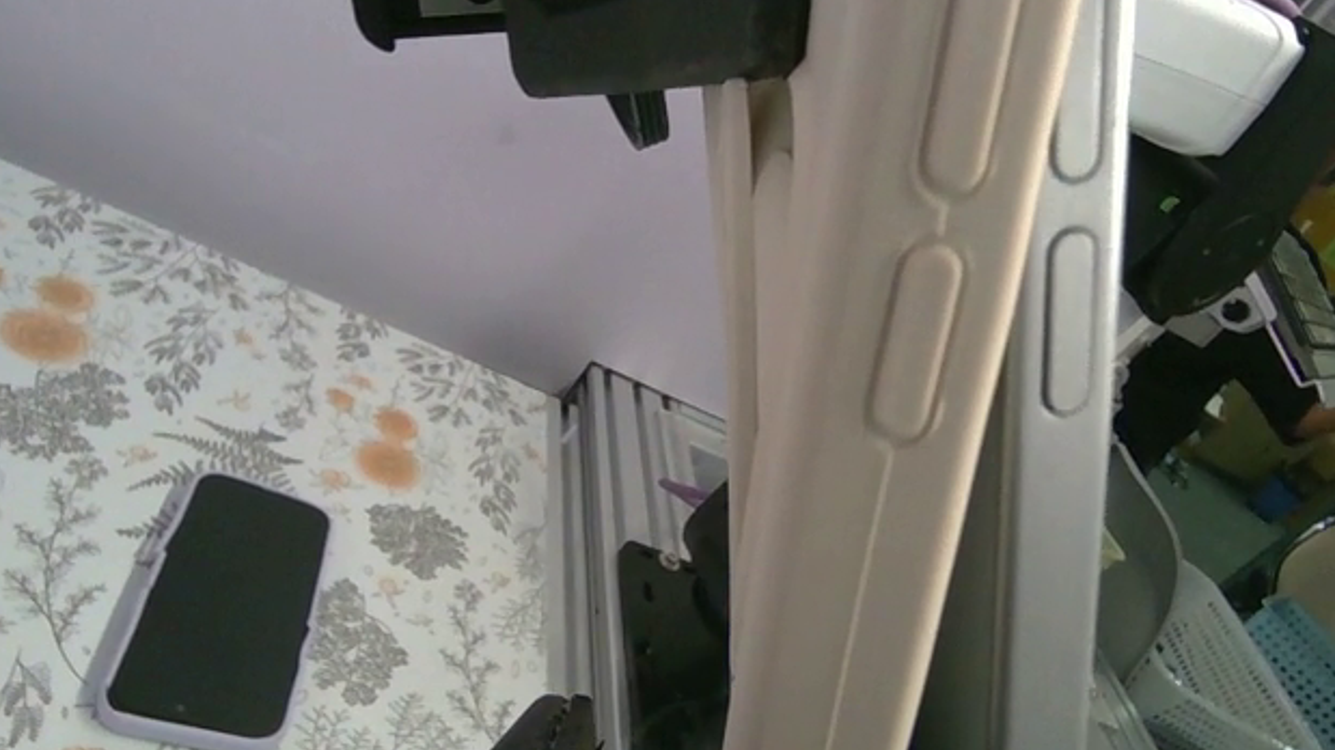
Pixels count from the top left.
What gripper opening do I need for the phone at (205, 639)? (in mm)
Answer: 78 millimetres
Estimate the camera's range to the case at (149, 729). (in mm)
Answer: 375 millimetres
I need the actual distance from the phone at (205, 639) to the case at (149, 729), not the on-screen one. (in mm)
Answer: 46 millimetres
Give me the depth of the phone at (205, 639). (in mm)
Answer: 412 millimetres
